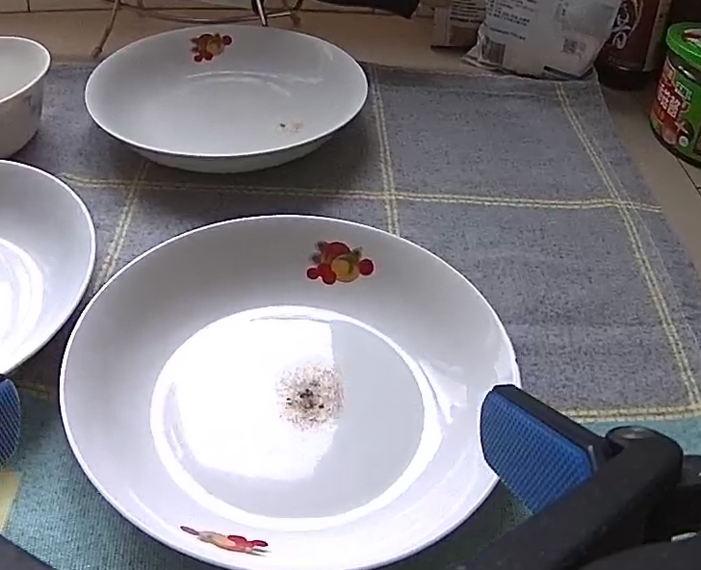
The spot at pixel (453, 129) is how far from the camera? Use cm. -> 48.4cm
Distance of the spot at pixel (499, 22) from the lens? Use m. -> 0.530m
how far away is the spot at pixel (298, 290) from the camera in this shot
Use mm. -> 344mm
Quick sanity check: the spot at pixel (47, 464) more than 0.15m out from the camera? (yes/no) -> Yes
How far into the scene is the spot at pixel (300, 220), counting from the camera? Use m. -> 0.346m
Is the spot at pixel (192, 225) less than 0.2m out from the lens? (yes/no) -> No
